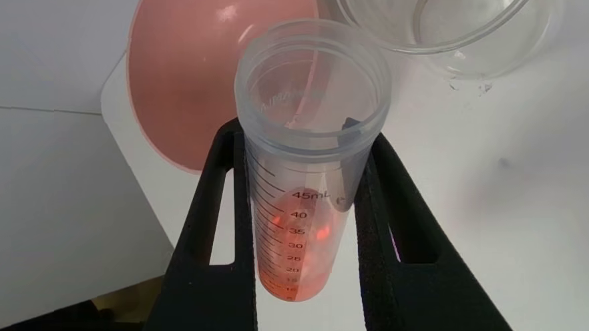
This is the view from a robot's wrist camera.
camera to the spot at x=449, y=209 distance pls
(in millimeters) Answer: 264 millimeters.
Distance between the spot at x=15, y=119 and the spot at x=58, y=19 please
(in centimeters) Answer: 10.9 centimeters.
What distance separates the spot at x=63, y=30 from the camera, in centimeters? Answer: 33.5 centimeters.
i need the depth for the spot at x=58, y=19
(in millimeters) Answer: 325 millimeters.
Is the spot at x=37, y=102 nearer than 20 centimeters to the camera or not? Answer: No.
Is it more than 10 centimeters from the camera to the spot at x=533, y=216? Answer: Yes.
